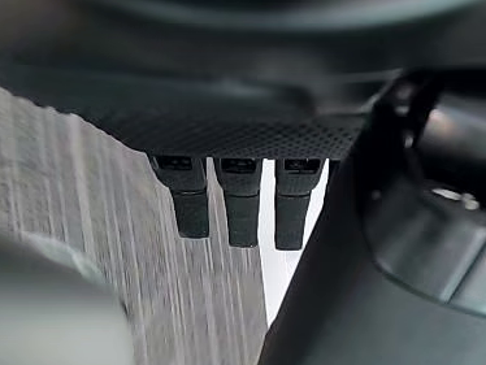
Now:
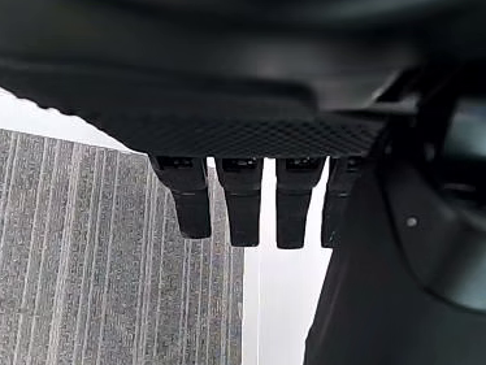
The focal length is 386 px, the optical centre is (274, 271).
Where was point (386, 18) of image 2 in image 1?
on the gripper
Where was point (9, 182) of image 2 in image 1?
hidden
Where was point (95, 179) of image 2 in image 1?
hidden
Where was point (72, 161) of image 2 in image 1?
hidden
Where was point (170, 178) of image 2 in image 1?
on the gripper
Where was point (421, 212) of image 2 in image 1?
on the gripper
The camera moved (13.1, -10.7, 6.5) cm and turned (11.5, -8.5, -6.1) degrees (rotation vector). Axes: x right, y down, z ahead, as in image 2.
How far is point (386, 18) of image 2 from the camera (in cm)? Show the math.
In image 1: it moves with the camera, so can't triangulate
Depth ~ 4.1 cm
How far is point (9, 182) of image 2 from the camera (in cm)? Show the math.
In image 1: hidden, so can't triangulate
Depth ~ 57.5 cm
